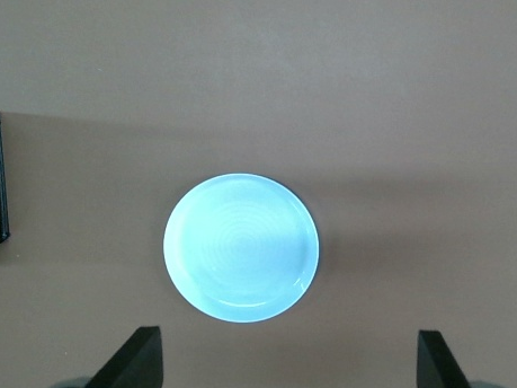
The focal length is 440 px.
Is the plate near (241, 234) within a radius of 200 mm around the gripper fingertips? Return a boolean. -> False
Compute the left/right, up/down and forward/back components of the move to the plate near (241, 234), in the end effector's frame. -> Left: 86 mm; down: 47 mm; forward: 371 mm
